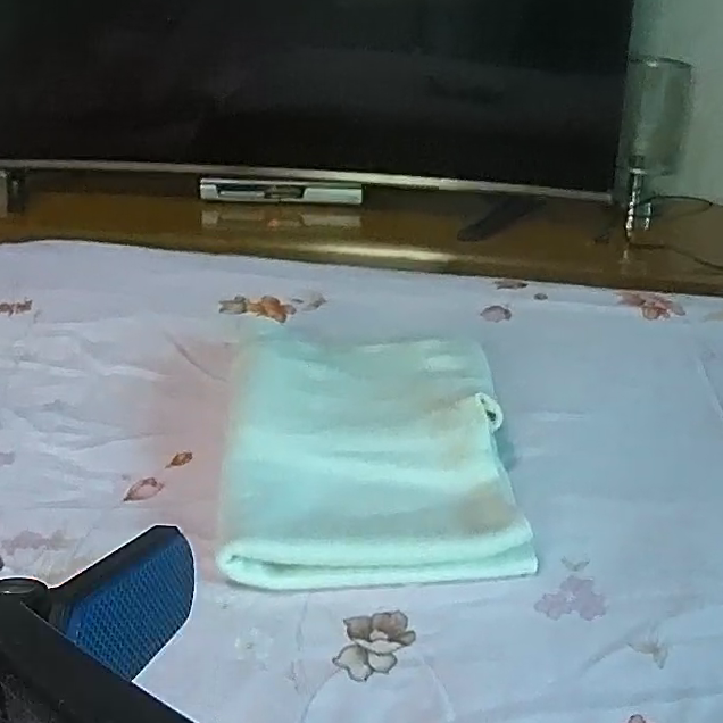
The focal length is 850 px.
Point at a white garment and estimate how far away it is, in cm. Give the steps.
Location: (364, 471)
Edges: (224, 460), (500, 460)
Size in pixels = 500 - 224 = 276 px
Physical size ≈ 16.8 cm
Distance from the camera = focal length · physical size / size in pixels = 850 · 16.8 / 276 = 51.7 cm
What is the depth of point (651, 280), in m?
1.132
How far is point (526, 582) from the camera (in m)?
0.457
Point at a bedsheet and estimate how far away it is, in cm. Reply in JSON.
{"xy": [23, 409], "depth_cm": 55.8}
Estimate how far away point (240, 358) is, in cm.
58.2
